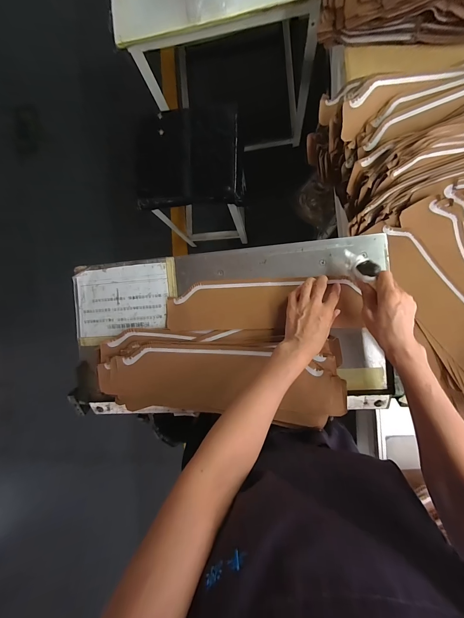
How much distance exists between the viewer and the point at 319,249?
0.478 meters

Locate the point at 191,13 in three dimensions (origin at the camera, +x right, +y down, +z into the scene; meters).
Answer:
(-0.119, -0.865, 0.735)

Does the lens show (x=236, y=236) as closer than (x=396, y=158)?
No

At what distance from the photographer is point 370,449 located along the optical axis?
622mm

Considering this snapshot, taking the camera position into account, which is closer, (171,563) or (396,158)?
(171,563)

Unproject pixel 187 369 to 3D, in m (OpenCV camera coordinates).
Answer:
(-0.087, 0.118, 0.493)

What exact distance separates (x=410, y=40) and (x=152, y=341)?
0.882 meters

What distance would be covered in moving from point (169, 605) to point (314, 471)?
0.193 metres

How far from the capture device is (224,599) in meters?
0.187

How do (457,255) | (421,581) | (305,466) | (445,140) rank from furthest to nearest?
1. (457,255)
2. (445,140)
3. (305,466)
4. (421,581)

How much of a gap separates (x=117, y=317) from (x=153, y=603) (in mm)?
435

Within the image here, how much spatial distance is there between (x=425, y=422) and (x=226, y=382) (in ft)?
1.002

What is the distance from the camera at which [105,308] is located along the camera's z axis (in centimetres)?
52.9

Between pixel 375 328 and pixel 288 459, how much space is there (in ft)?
0.742

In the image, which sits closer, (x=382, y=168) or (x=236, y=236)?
(x=382, y=168)

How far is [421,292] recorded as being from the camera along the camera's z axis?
55.3 cm

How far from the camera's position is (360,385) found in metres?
0.476

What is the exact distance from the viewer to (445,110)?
1.624 ft

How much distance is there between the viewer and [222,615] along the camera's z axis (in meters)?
0.179

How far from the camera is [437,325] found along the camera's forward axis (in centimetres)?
53.8

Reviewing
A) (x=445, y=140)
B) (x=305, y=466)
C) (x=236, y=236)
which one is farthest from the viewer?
(x=236, y=236)

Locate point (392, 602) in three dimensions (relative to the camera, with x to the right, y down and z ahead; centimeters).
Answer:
(11.3, 20.8, 17.8)

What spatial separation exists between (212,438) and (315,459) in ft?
0.474
